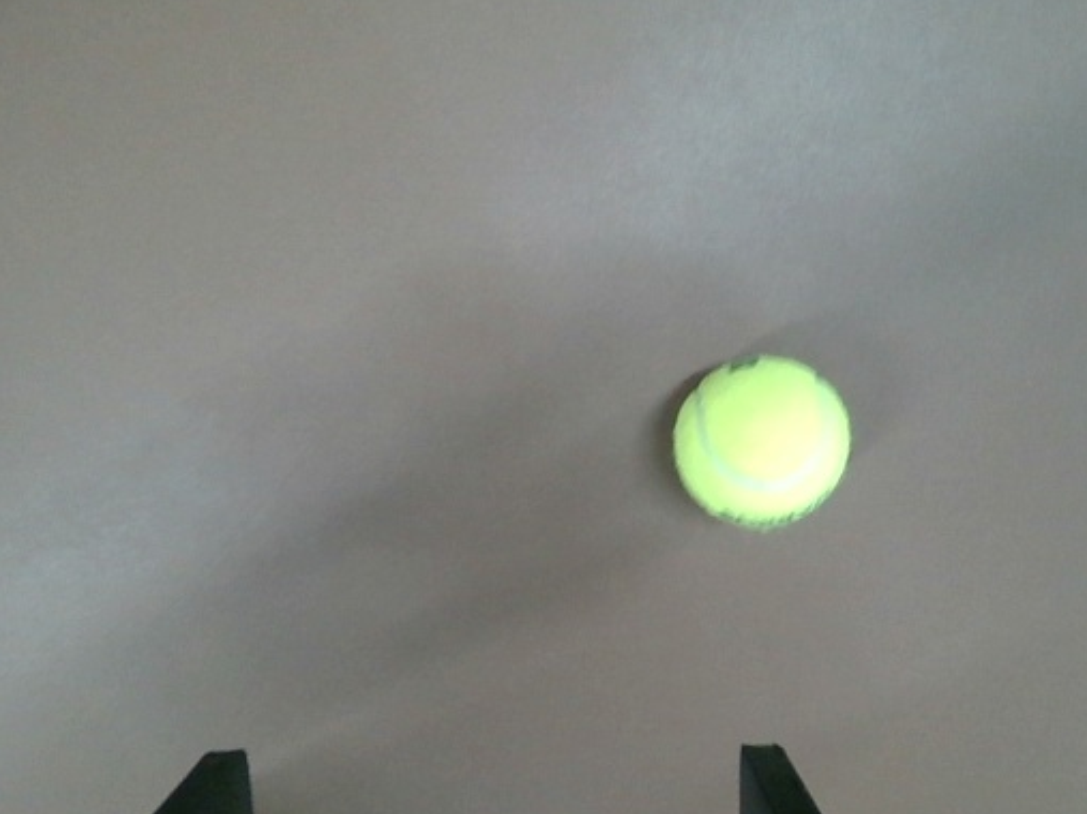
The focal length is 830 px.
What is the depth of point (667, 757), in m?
0.40
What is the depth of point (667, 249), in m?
0.34
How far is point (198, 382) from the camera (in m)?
0.37
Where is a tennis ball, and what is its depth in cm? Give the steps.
Pixel: (764, 429)
Edges: (704, 508), (818, 375)
Apparent size = sqrt((818 - 704)^2 + (508 - 375)^2) = 175 px
Physical size: about 6.6 cm
Depth = focal length * physical size / apparent size = 830 * 6.6 / 175 = 31.3 cm
